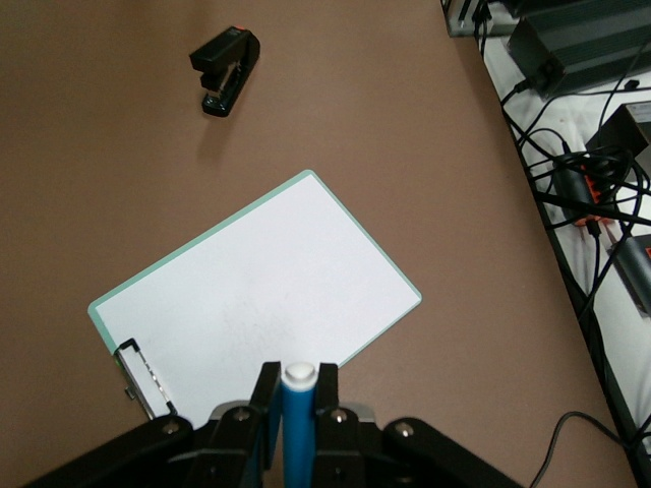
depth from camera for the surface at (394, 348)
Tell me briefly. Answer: 43.0cm, roughly.
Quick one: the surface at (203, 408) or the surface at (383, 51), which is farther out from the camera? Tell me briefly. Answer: The surface at (383, 51) is deeper.
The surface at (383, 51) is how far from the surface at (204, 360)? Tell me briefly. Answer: 51.6cm
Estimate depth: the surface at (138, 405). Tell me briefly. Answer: The depth is 39.6cm.
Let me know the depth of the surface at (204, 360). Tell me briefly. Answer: 41.4cm, roughly.
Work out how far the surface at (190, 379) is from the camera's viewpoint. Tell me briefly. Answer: It's roughly 40.5cm from the lens.
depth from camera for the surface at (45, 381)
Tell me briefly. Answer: Its depth is about 40.2cm.
